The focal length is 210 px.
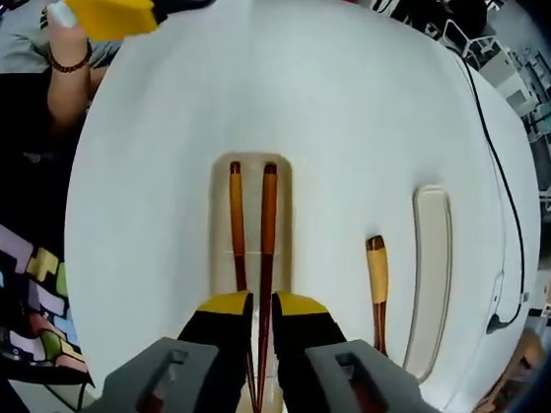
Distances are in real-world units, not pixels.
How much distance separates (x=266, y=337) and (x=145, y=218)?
128 millimetres

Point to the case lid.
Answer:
(431, 257)

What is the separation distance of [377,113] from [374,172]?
0.203ft

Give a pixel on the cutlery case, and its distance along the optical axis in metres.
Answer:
(284, 174), 0.150 metres

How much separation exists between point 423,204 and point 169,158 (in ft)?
0.736

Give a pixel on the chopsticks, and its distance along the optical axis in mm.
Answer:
(266, 257), 140 mm

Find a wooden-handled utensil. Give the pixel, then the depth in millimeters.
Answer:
(378, 278), 142 millimeters

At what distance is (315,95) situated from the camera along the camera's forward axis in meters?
0.162

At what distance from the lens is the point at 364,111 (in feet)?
0.542

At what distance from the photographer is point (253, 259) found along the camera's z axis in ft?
0.457

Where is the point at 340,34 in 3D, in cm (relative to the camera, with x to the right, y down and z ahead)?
(8.4, -20.7, 18.0)

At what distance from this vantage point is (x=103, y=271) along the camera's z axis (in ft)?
0.412

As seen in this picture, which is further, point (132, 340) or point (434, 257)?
point (434, 257)

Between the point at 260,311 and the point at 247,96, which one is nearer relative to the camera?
the point at 260,311

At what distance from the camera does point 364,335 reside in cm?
14.2

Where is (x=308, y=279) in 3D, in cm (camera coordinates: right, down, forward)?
(2.4, 5.3, 14.3)

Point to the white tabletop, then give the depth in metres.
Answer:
(324,81), 0.165 metres

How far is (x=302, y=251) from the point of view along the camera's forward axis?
145 mm

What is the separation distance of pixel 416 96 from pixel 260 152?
7.99 inches

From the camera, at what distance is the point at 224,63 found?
15.8 centimetres

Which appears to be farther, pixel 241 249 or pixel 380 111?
pixel 380 111

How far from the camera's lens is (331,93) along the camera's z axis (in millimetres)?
164
